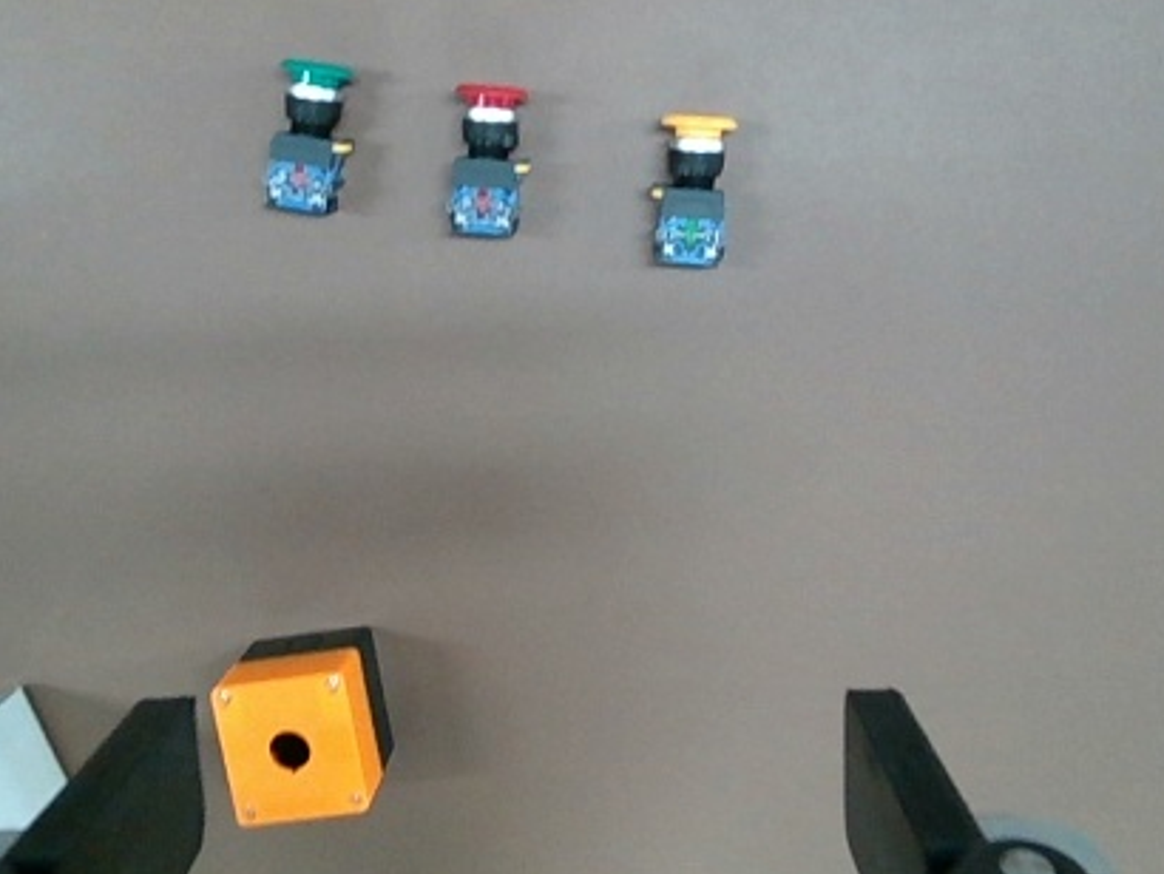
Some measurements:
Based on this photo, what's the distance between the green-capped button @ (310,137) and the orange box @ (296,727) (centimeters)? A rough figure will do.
Roughly 31 centimeters
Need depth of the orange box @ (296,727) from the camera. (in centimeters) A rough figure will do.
Roughly 57 centimeters
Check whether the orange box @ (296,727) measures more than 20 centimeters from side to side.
No
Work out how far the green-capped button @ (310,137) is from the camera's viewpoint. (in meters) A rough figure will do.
Roughly 0.57 meters
